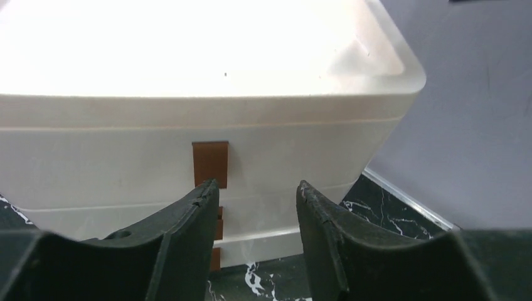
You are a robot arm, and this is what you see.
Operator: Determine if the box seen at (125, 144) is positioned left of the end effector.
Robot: Yes.
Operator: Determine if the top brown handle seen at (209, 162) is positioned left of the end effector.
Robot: Yes.
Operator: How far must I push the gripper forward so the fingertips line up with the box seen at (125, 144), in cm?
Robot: 1.4 centimetres forward.
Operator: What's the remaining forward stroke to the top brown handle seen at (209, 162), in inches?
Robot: That'd be 0.7 inches.
